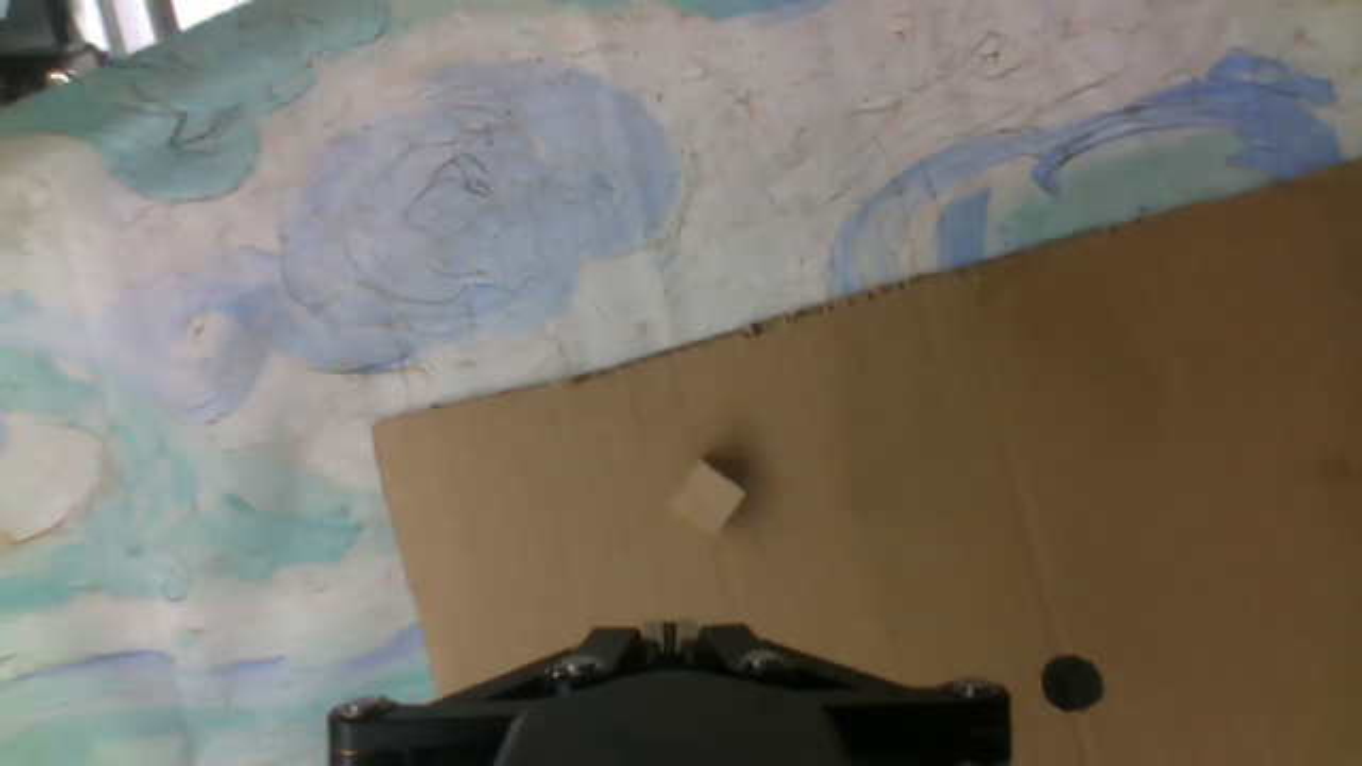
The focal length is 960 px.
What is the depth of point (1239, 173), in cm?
35.3
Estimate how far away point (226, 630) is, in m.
0.371
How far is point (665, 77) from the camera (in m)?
0.358
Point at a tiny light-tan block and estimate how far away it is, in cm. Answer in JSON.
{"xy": [707, 498], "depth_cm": 34.2}
